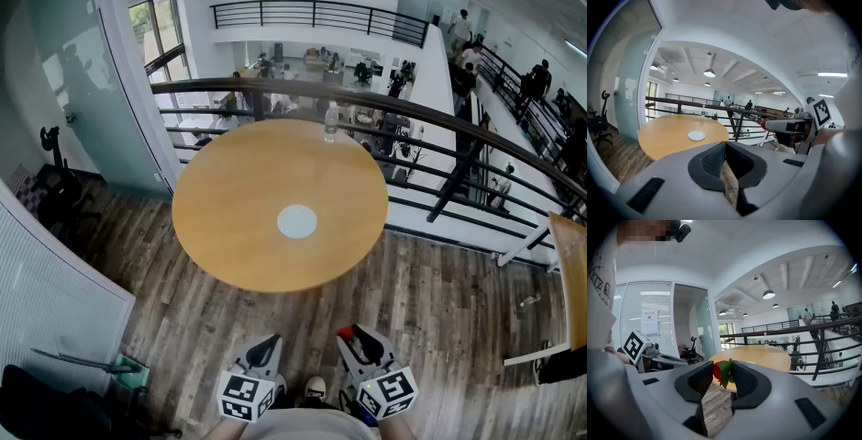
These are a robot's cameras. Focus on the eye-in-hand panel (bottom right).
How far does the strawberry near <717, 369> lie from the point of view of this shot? 9.7 centimetres.
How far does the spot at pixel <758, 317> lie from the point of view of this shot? 650.8 centimetres.
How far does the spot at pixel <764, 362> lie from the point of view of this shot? 53.7 centimetres.
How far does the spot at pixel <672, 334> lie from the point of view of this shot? 103.7 centimetres.
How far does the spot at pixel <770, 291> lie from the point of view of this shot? 204.0 centimetres.
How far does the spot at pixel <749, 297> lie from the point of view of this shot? 511.0 centimetres.
